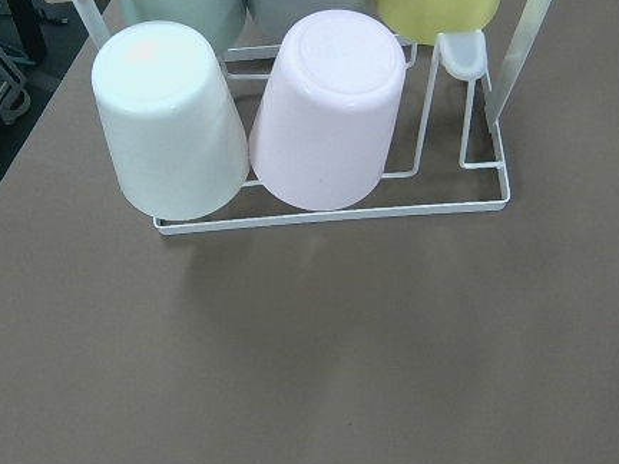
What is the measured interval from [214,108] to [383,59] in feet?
0.258

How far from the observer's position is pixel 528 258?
42.4cm

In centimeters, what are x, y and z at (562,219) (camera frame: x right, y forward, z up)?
(15.9, 43.0, 0.8)

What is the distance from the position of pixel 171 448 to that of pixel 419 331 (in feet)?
0.536

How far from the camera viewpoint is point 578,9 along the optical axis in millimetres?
478

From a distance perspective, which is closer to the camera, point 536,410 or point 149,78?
point 149,78

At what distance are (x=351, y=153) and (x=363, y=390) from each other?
0.159 metres

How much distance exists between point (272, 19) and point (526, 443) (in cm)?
28.1

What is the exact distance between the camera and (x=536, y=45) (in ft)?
1.545

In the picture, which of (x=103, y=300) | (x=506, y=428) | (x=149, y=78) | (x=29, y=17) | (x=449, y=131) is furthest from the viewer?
(x=29, y=17)

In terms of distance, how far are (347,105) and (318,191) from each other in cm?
6.1

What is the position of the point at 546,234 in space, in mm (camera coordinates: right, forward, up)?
(149, 428, -1)

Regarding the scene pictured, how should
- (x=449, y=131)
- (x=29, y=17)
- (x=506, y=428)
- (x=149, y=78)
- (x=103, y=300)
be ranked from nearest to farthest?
(x=149, y=78) → (x=506, y=428) → (x=103, y=300) → (x=449, y=131) → (x=29, y=17)

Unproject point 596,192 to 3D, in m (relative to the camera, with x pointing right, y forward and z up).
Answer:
(0.183, 0.435, 0.025)

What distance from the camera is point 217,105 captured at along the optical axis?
0.992ft

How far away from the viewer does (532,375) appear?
1.319 feet

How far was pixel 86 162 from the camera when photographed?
45.4cm

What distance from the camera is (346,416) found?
398 millimetres

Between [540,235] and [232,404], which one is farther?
[540,235]

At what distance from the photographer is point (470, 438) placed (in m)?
0.392

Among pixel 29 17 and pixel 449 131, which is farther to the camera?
pixel 29 17

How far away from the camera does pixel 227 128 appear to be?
12.52 inches

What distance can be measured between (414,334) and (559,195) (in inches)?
5.16
